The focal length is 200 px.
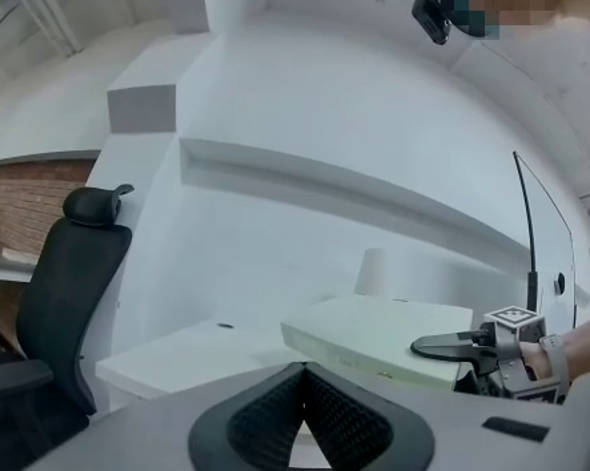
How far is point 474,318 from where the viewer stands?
3.007 feet

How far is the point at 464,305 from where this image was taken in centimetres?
93.1

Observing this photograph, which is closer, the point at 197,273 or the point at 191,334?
the point at 191,334

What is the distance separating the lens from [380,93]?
105.4cm

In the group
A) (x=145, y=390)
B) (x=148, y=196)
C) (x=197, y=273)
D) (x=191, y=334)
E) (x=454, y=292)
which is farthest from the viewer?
(x=454, y=292)

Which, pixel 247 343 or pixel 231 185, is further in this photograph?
pixel 231 185

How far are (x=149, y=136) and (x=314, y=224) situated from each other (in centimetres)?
88.0

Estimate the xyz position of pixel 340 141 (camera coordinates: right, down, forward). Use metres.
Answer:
(0.207, -0.443, 0.898)

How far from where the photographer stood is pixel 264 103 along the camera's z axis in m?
0.917

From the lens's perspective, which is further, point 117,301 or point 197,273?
point 197,273

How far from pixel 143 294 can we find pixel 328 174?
38.80 inches

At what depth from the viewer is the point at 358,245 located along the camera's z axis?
37.31 inches

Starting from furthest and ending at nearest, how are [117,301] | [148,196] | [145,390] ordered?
[148,196] > [117,301] > [145,390]

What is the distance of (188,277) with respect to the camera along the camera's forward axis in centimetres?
82.5

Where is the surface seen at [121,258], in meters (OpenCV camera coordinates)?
(-0.508, 0.055, 0.485)

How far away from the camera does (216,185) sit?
95.1 centimetres

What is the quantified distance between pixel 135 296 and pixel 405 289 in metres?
1.238

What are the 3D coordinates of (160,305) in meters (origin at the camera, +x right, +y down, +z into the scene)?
(-0.610, 0.301, 0.776)

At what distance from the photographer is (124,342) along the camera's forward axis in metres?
0.593

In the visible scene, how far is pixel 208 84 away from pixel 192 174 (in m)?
0.509

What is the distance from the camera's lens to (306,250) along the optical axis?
91.3 centimetres

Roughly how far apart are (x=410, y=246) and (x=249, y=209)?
0.847m

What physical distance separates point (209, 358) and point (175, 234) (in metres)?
0.675
